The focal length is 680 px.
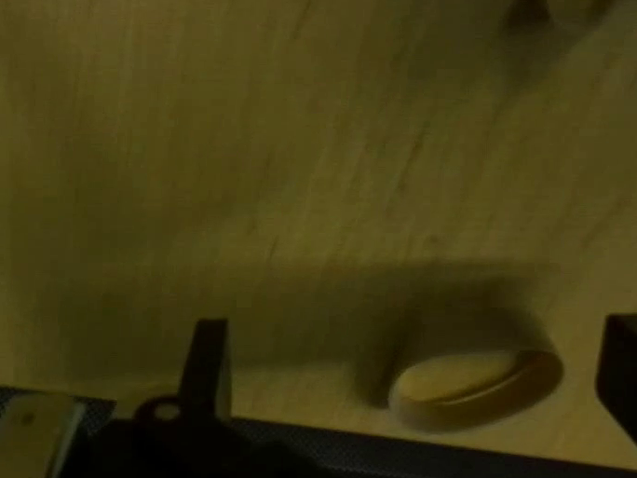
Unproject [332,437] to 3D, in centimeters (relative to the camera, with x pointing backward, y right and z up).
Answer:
(-21.5, 0.4, -6.3)

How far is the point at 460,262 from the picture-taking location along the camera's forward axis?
0.173 m

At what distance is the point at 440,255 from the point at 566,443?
87mm

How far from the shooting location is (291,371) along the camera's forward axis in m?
0.194

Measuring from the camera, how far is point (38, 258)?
170 mm

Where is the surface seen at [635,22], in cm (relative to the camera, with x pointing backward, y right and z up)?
(-14.2, 6.4, 4.3)

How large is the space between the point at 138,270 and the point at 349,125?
0.065 m

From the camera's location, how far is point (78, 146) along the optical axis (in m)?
0.153

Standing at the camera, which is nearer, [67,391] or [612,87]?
[612,87]

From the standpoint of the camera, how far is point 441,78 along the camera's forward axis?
14.7 centimetres

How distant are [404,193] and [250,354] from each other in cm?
6.4

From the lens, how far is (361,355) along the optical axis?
191 mm

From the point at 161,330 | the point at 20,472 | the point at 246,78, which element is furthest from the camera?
the point at 161,330

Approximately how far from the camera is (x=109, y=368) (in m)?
0.191

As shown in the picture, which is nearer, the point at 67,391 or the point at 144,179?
the point at 144,179

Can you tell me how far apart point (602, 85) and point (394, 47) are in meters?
0.045

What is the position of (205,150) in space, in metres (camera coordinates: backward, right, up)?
(-0.155, -0.026, 0.020)

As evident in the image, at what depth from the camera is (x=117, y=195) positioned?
0.525 feet

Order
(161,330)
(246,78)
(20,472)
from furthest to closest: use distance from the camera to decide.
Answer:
(161,330)
(246,78)
(20,472)

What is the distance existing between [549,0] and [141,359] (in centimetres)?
13.5

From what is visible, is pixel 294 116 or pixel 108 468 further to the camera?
pixel 294 116

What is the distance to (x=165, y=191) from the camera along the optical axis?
160 mm

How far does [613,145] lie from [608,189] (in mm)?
11
